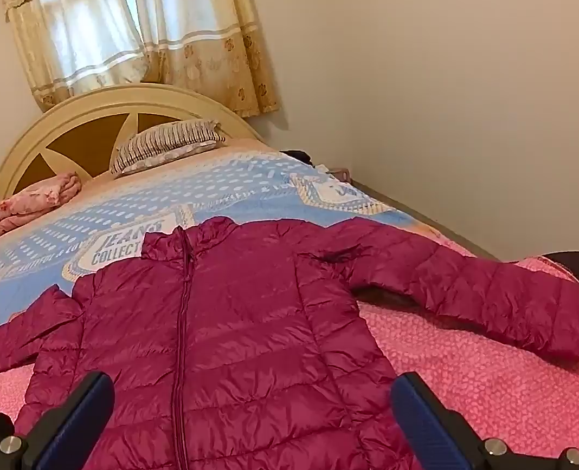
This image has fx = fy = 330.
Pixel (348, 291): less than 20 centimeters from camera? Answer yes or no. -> No.
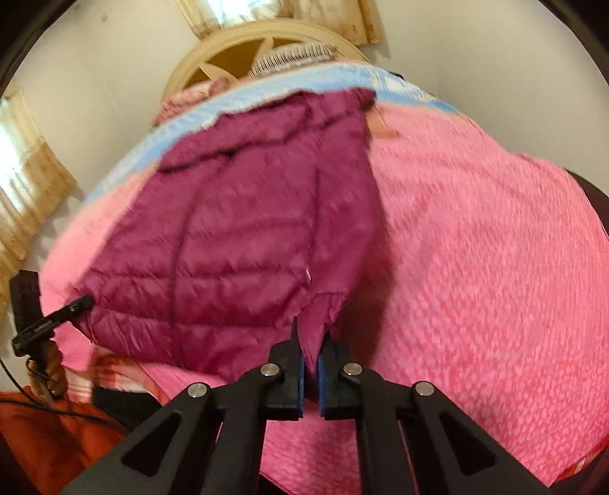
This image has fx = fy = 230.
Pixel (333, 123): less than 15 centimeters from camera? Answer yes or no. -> No.
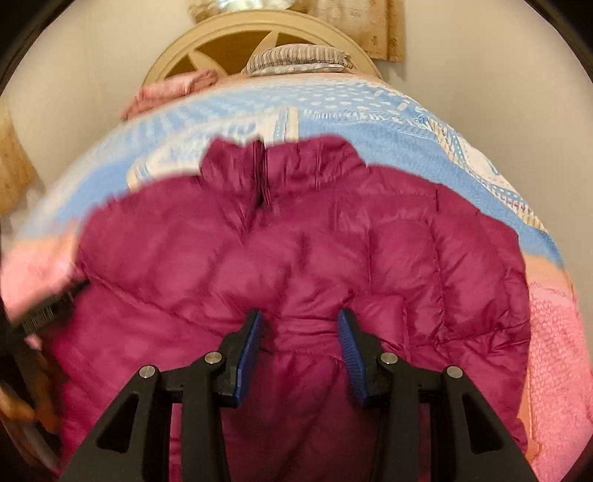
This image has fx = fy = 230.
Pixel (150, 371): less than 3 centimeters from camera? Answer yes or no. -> No.
